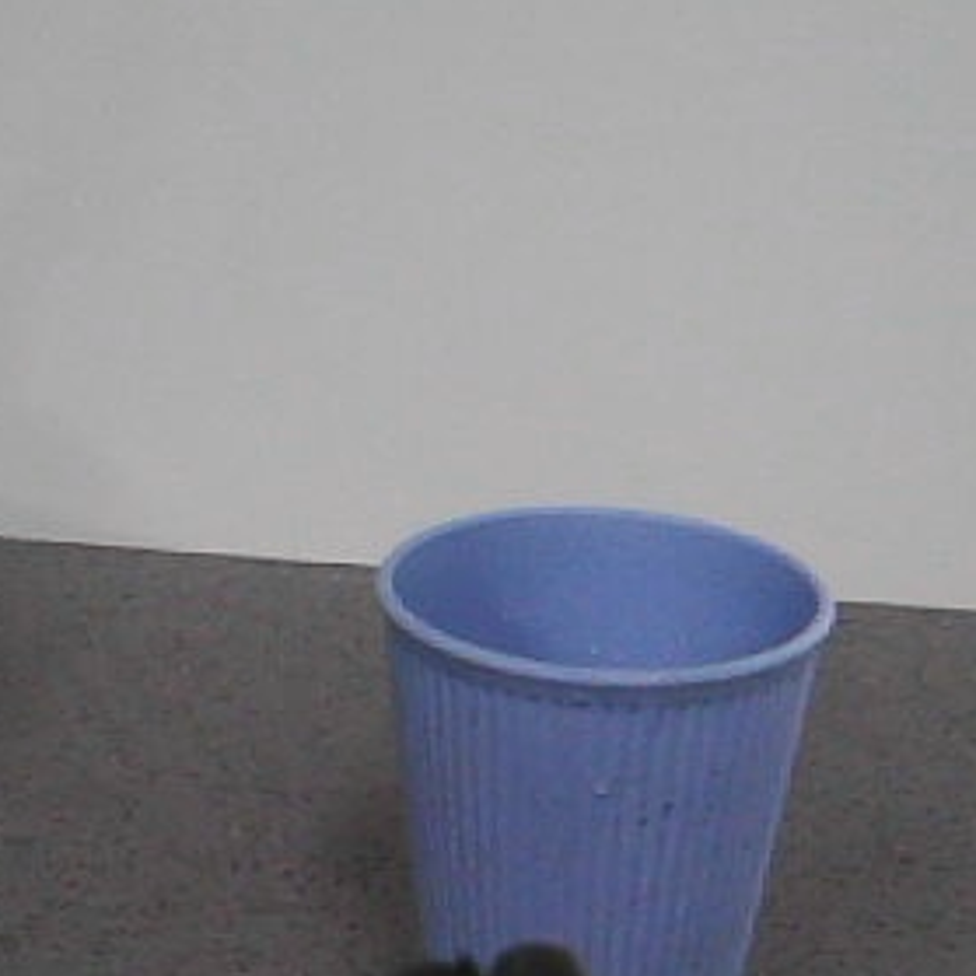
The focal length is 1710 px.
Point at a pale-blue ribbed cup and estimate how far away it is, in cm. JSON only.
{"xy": [631, 687], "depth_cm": 26.4}
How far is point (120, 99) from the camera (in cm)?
54.9
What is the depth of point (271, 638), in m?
0.53
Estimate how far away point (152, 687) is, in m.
0.50
